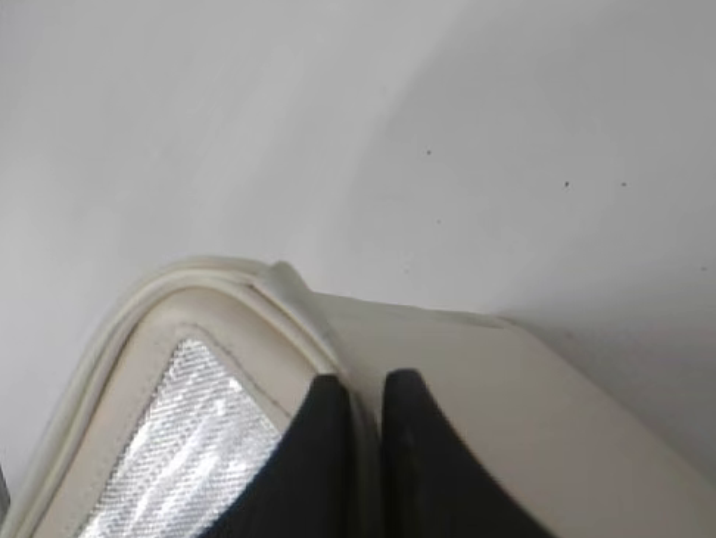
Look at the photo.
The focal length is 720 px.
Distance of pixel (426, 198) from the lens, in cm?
26.8
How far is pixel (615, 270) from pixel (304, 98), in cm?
16.0
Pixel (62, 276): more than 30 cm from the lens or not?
Yes
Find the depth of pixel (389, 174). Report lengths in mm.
281
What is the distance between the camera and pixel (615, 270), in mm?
219
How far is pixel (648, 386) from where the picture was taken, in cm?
21.0
